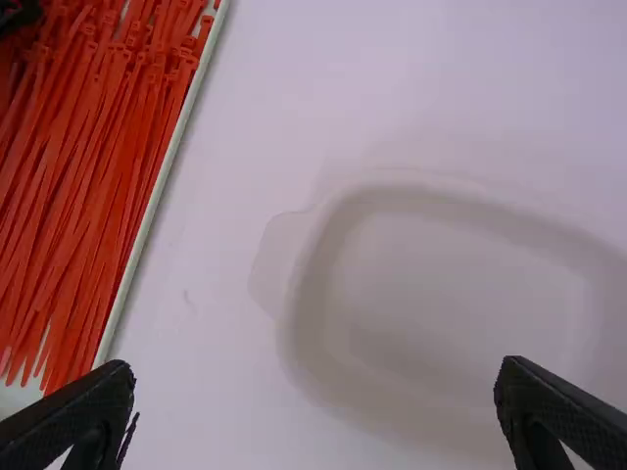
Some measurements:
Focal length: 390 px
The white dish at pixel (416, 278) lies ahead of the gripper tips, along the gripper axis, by fourteen centimetres.
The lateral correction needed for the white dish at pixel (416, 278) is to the right.
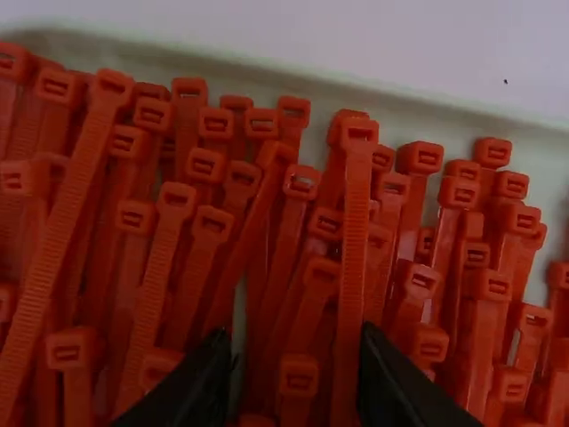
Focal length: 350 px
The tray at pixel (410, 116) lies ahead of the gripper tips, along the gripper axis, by three centimetres.
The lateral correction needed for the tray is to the right.
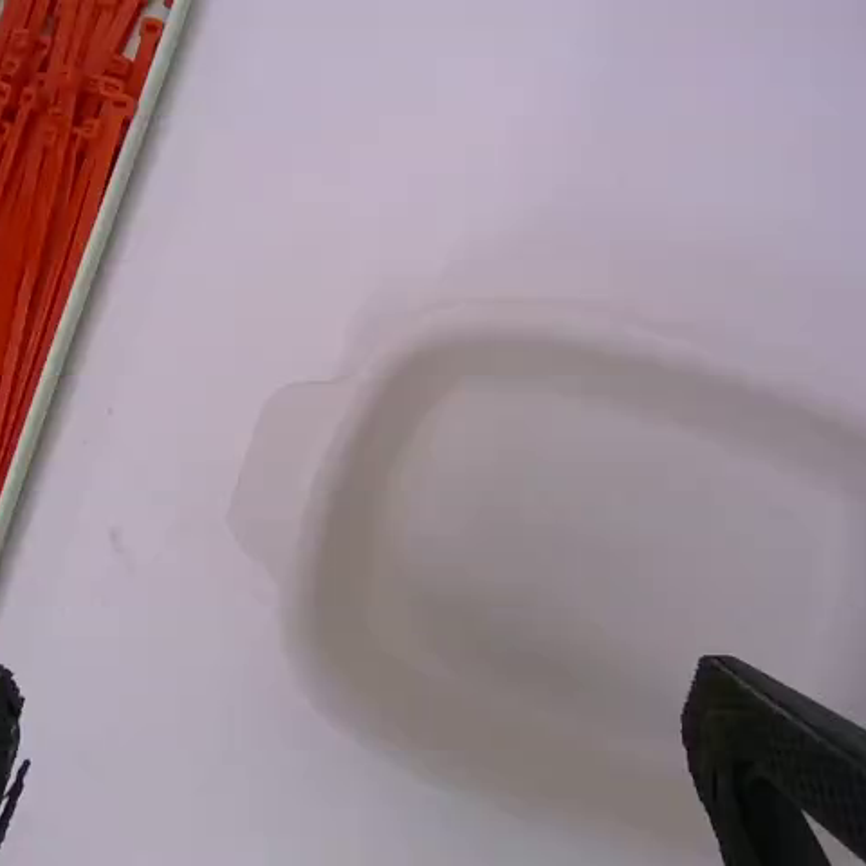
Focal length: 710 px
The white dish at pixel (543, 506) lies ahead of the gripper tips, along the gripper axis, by fourteen centimetres.
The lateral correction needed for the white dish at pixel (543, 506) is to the right.
